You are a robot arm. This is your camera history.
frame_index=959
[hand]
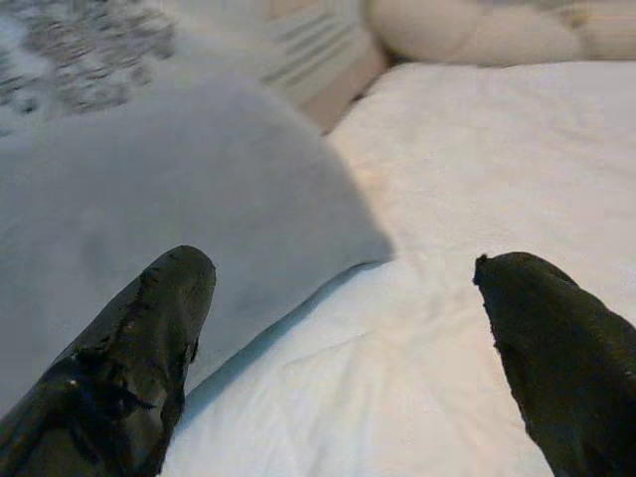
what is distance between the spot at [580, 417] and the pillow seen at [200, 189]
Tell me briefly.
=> Best guess: 259 millimeters.
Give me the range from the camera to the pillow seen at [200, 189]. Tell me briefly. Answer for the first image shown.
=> 284 millimeters or so.
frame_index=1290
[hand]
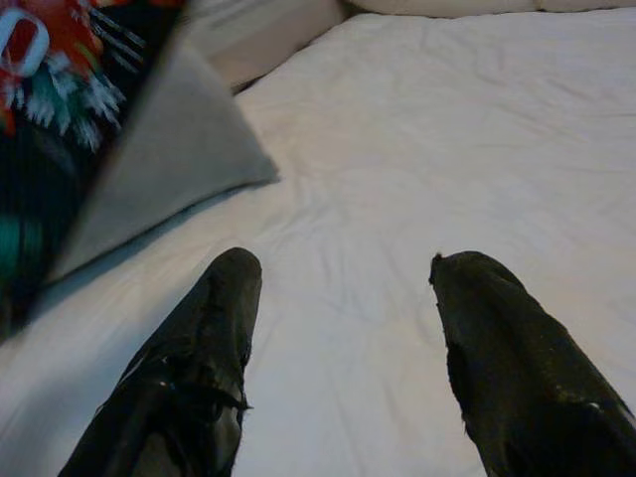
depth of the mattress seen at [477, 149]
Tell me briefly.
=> Around 502 millimeters.
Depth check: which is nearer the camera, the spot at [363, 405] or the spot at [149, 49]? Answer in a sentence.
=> The spot at [149, 49] is nearer the lens.
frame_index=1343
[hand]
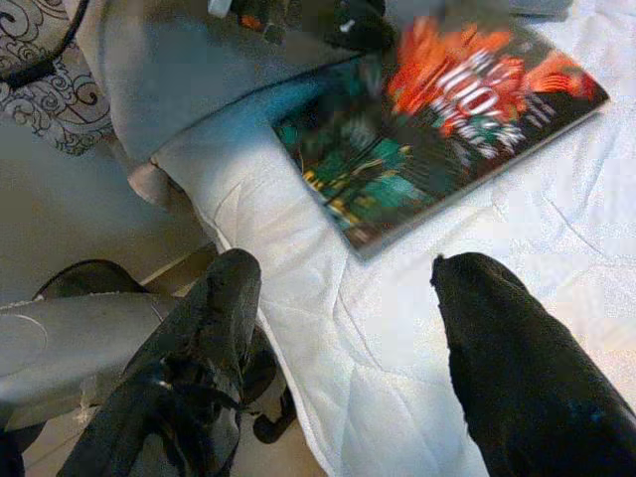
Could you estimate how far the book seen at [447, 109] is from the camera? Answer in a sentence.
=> The book seen at [447, 109] sits about 283 millimeters away.
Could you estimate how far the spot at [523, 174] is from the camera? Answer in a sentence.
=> I'd estimate 260 millimeters.
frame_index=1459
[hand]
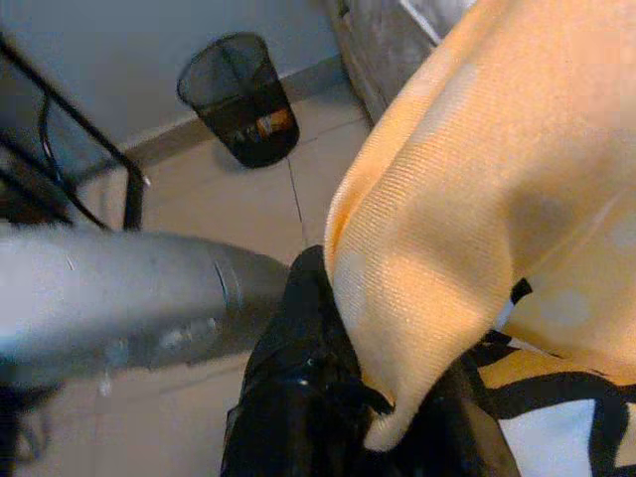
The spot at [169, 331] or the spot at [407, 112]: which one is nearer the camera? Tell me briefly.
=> The spot at [407, 112], by the look of it.
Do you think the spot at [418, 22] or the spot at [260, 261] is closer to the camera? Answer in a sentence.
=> The spot at [260, 261] is the nearer one.
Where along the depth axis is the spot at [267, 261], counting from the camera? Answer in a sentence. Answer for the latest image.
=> It's 355 millimeters away.
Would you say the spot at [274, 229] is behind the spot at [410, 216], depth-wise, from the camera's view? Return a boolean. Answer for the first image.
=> False
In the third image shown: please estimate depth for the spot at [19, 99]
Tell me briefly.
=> Estimated at 394 millimeters.
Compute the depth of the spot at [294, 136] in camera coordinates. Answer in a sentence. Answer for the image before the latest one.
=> It's about 325 millimeters away.
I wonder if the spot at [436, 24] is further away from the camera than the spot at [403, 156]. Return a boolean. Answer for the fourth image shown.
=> True
